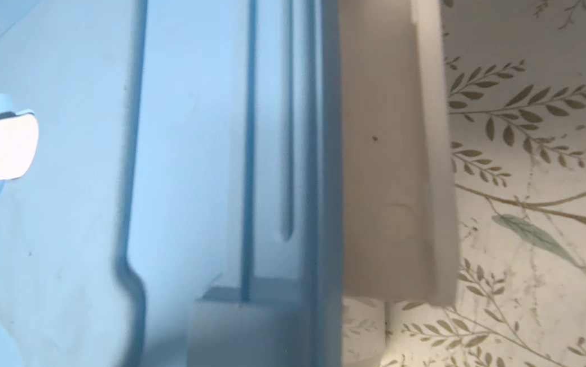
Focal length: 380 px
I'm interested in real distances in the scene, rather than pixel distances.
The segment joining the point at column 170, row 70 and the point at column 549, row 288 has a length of 0.205m.
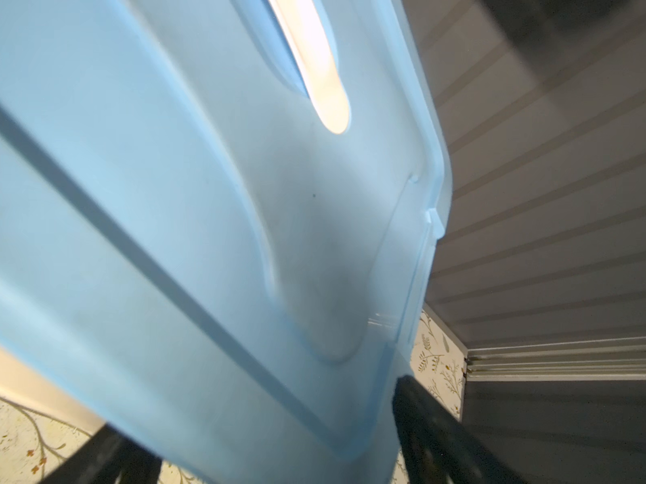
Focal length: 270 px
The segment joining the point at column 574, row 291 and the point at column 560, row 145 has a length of 0.210m.
